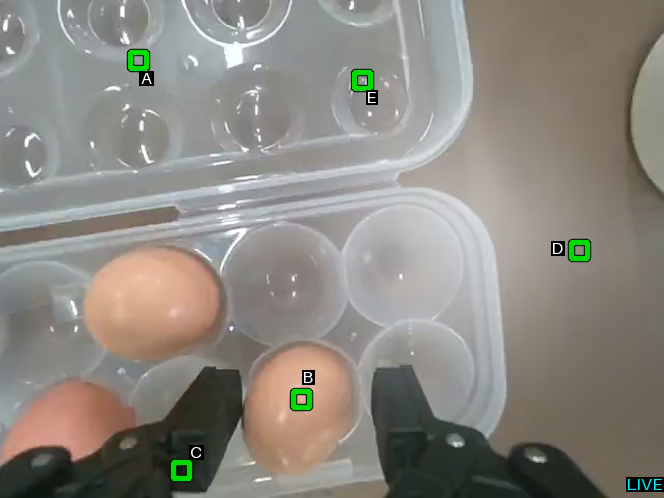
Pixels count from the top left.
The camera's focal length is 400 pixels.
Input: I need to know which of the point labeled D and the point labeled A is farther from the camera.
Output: Farther: the point labeled D
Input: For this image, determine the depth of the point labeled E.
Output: It's roughly 15.9 centimetres from the lens.
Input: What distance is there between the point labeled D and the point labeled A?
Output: I get 20.9 centimetres.
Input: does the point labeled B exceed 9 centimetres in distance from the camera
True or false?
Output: True.
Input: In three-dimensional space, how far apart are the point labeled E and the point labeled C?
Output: Around 14.5 centimetres, point to point.
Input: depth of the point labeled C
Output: 9.5 centimetres, roughly.
